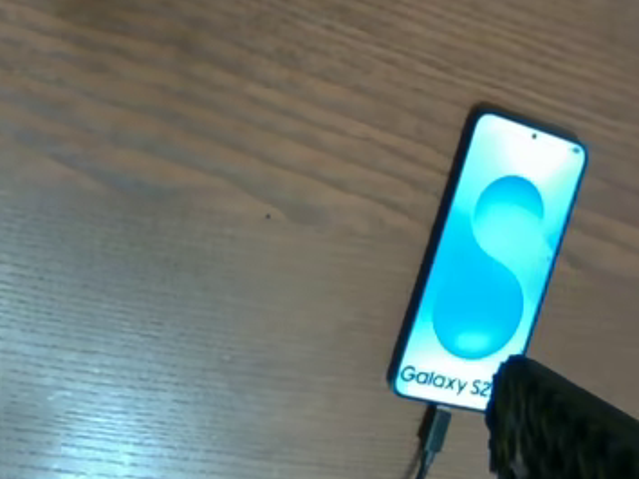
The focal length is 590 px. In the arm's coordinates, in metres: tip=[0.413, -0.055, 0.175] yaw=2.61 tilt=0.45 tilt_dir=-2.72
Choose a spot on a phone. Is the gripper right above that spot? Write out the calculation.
Phone: pixel (520, 158)
Where the gripper would land: (127, 222)
Error right in the image ≈ 0.204 m
Error up in the image ≈ 0.030 m
Image right, in the arm's axes = (cos(yaw), sin(yaw)) = (cos(2.61), sin(2.61)) = (-0.862, 0.507)
Image up, in the arm's axes = (-sin(yaw), cos(yaw)) = (-0.507, -0.862)
Move = error right × image right + error up × image up = 0.204 × (-0.862, 0.507) + 0.030 × (-0.507, -0.862) = (-0.191, 0.078) m
New position = tip + move = (0.413, -0.055) + (-0.191, 0.078) = (0.222, 0.023) m
Distance to move = √((-0.191)² + 0.078²) = 0.206 m
Lined up (within 0.02 m)? 0.206 ≥ 0.02, so no
